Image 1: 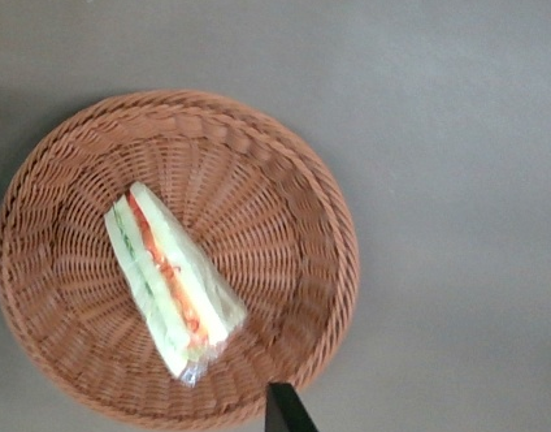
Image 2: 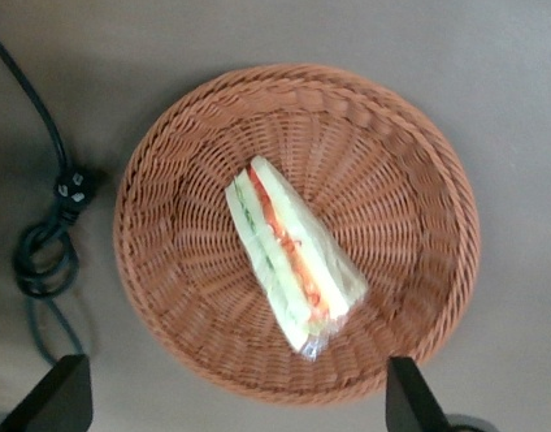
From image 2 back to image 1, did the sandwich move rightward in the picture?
No
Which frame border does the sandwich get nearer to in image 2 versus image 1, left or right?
Right
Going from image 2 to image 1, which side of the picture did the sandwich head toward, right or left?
Left
